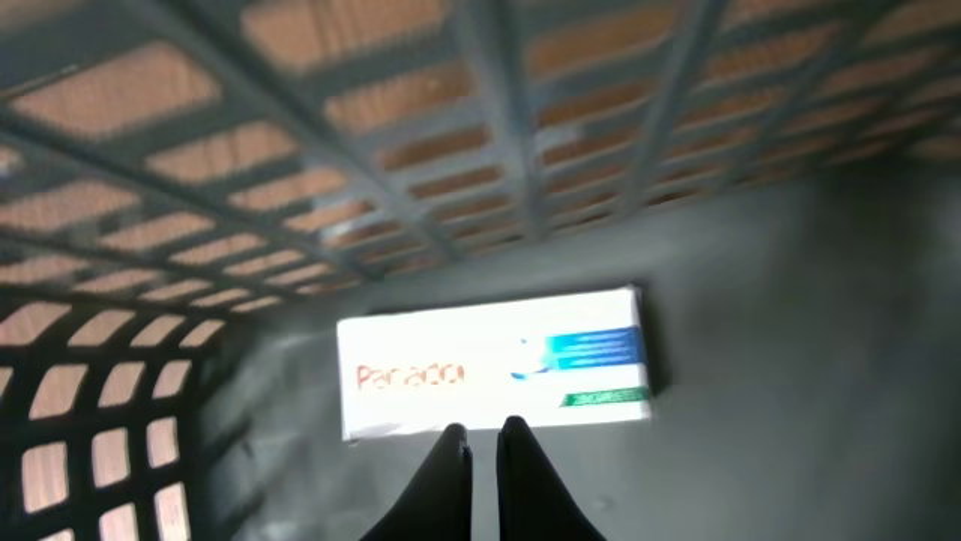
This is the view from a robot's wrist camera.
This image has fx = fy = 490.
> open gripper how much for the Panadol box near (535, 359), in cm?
4.8 cm
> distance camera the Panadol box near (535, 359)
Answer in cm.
19.0 cm
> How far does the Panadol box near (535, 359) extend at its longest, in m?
0.121 m
